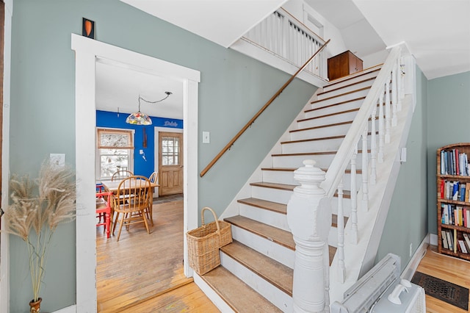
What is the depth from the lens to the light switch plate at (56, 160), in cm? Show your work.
Edges: (49, 160), (65, 160)
True span parallel to the image plane ≈ 10.7 cm
Apparent span = 65 - 49 = 16 px
Focal length ≈ 210 px
Depth = focal length * true span / apparent span = 210 * 10.7 / 16 = 140.4 cm
